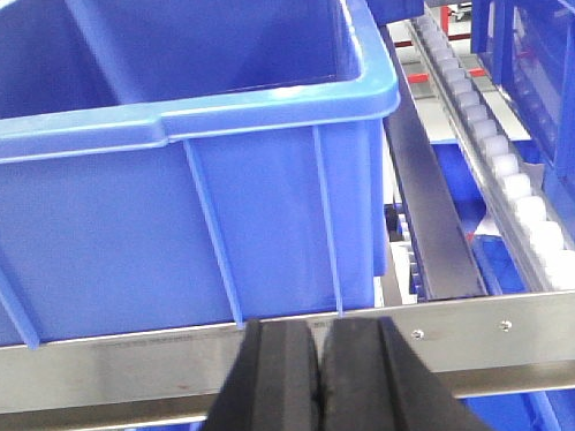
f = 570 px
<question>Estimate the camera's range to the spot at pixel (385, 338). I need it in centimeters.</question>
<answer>Depth: 10 cm.</answer>
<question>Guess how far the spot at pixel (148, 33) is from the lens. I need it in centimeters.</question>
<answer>Close to 71 cm.</answer>
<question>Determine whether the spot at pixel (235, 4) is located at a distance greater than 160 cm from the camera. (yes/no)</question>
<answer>no</answer>
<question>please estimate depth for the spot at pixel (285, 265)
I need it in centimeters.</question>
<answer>Depth: 35 cm.</answer>
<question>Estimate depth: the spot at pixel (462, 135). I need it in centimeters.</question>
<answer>60 cm or so.</answer>
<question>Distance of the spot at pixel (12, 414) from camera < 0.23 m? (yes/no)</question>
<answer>no</answer>
